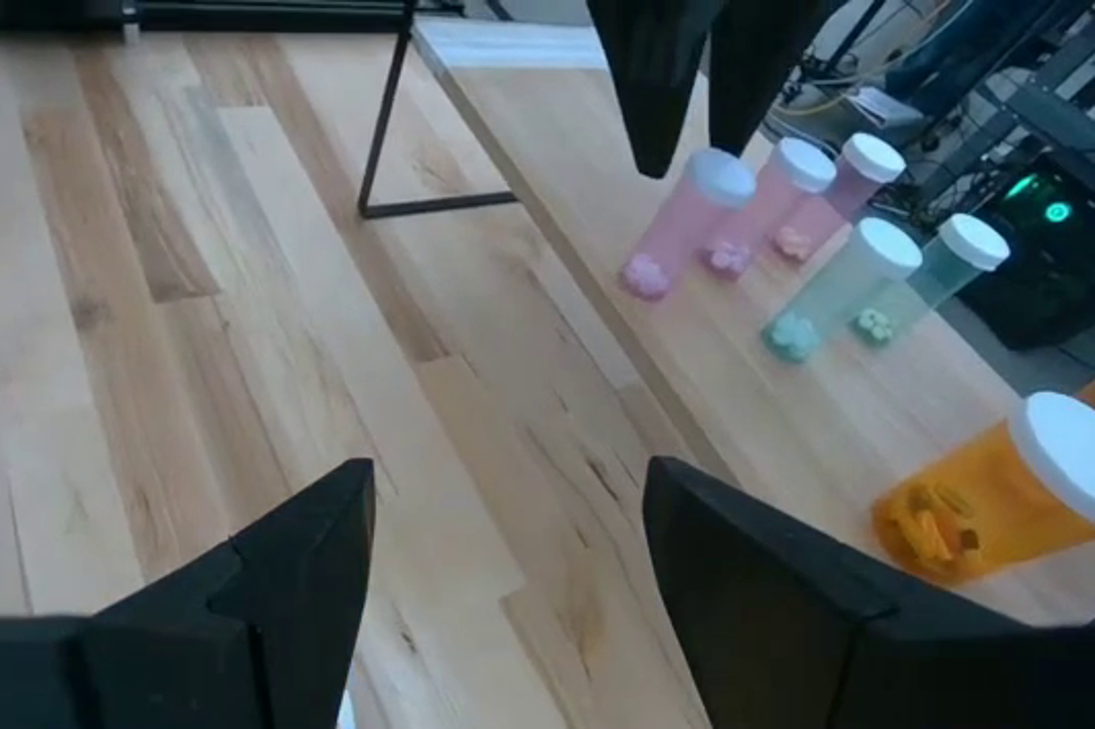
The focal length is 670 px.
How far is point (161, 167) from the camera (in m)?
0.460
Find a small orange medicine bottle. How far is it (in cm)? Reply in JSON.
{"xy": [997, 506], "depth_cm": 20.8}
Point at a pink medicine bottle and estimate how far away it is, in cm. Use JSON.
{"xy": [796, 175], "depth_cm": 26.7}
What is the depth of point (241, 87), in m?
0.538
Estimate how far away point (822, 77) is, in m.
2.871
